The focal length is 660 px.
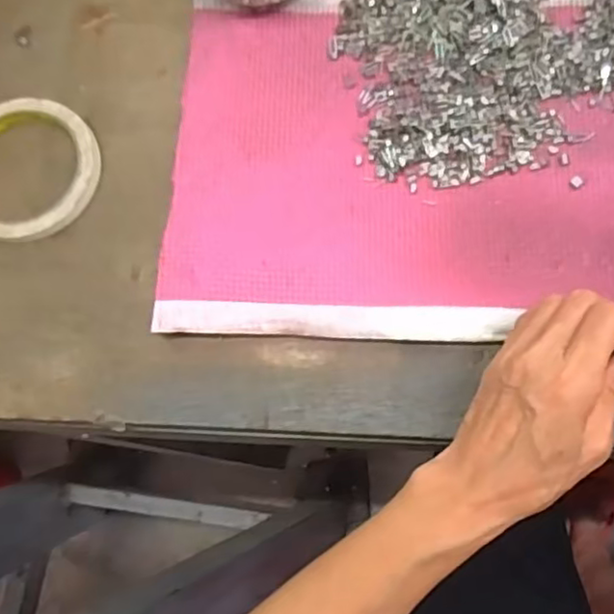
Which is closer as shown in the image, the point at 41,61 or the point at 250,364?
the point at 250,364

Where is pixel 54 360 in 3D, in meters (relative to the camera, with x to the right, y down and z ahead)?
(-0.151, 0.036, 0.449)

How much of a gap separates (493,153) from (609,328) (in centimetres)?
15.6

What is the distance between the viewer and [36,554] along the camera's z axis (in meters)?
0.985

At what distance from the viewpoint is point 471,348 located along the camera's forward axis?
38.4 centimetres

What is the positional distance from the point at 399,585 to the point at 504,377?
116 mm

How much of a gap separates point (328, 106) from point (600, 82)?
17.4cm

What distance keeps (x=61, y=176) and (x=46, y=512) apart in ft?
2.089

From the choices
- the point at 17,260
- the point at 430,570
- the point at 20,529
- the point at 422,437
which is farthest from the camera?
the point at 20,529

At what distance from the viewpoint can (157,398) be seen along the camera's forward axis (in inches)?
16.85

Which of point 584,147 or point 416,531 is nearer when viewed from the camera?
point 416,531

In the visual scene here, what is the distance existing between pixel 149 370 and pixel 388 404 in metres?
0.150

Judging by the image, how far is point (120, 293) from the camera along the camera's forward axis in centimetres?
45.5

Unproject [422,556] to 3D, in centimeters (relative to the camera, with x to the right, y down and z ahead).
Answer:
(5.7, 12.3, 31.0)

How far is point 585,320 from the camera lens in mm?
307

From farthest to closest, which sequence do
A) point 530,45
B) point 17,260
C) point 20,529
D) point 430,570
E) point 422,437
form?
point 20,529, point 17,260, point 530,45, point 422,437, point 430,570

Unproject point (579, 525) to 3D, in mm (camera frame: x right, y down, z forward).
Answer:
(376, 302, 834)

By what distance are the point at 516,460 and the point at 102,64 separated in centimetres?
39.3

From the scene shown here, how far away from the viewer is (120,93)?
0.501 metres

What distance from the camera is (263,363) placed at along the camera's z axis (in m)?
0.418

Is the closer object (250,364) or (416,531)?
(416,531)

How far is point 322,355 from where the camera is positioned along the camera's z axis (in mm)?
412

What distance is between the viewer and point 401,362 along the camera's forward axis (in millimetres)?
396
